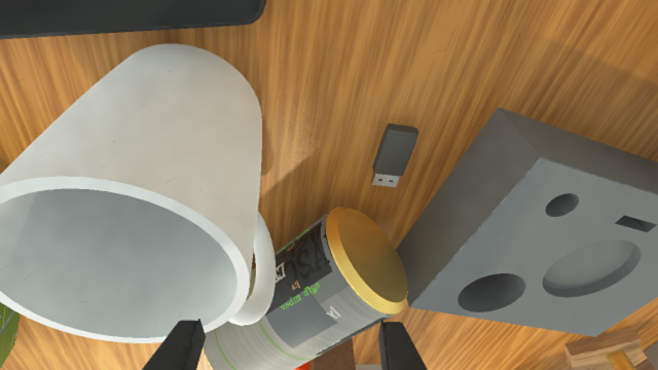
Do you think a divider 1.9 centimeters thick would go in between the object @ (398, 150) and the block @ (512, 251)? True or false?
True.
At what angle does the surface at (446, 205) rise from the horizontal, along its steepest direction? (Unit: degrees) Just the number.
90
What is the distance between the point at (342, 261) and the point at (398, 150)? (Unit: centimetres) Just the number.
6.4
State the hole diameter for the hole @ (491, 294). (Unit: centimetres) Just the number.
4.0
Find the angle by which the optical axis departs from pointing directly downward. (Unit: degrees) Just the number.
40
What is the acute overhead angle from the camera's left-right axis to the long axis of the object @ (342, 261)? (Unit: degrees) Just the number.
45
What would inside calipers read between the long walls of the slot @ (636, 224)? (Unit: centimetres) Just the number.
0.6
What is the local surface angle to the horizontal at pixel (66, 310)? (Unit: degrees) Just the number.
90
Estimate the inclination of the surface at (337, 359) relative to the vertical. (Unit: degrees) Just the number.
0
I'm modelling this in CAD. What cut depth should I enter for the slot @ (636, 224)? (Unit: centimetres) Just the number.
1.0
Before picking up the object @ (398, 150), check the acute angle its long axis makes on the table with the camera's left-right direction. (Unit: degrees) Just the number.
79
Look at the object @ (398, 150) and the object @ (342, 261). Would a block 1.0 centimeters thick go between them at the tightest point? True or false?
True.
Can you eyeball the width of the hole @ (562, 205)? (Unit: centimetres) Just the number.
1.5
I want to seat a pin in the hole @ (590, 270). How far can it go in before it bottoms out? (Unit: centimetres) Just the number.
0.6
